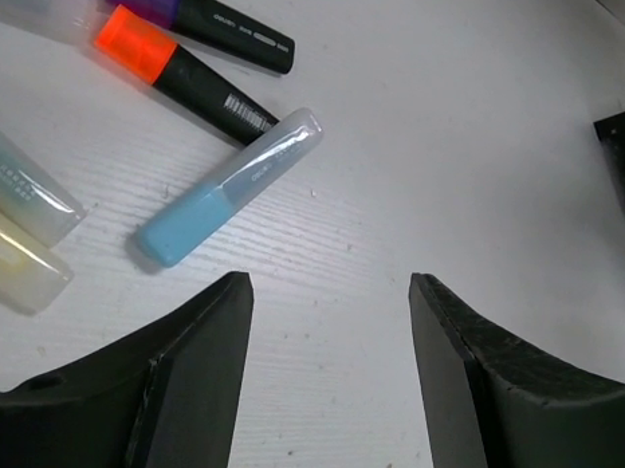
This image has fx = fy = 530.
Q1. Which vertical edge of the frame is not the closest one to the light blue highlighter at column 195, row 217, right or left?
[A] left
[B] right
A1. B

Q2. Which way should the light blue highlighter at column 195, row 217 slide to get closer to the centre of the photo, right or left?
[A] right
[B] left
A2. A

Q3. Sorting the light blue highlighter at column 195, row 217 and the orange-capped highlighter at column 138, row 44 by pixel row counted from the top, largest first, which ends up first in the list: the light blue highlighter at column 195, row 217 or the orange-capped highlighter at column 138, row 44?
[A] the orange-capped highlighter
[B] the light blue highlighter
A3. B

